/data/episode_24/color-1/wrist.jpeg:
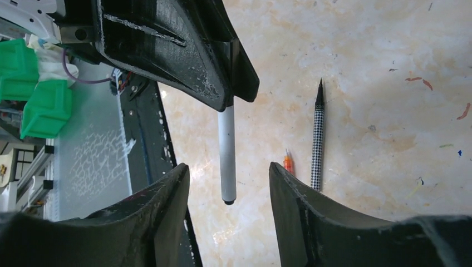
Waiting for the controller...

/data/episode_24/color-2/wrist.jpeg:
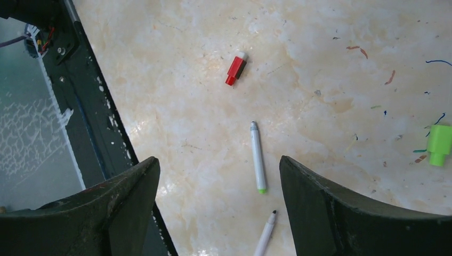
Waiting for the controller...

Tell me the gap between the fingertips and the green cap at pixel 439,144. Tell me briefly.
The gap from the gripper tips to the green cap at pixel 439,144 is around 0.190m.

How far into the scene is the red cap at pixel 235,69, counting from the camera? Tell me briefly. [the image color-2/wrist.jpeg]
The red cap at pixel 235,69 has a depth from the camera of 0.269m.

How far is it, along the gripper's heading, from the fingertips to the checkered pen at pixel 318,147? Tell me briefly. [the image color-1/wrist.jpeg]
The axial distance from the jaws to the checkered pen at pixel 318,147 is 0.069m.

